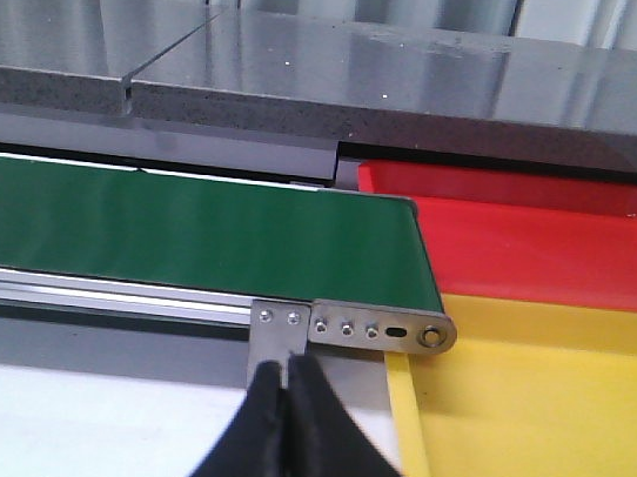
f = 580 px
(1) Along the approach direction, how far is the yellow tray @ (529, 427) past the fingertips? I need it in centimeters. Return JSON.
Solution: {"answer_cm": 18.8}
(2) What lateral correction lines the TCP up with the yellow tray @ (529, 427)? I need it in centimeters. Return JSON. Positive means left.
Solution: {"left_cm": -14.2}
